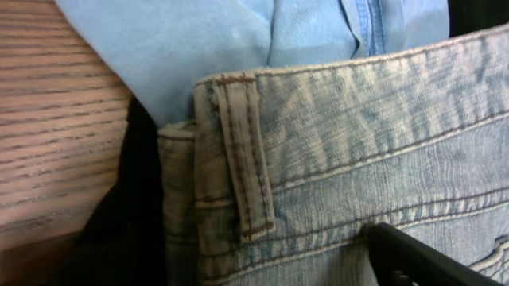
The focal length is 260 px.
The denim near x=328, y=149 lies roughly 43 mm from the fingertips.
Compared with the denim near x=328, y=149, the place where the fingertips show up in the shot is lower.
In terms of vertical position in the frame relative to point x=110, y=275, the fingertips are further up.
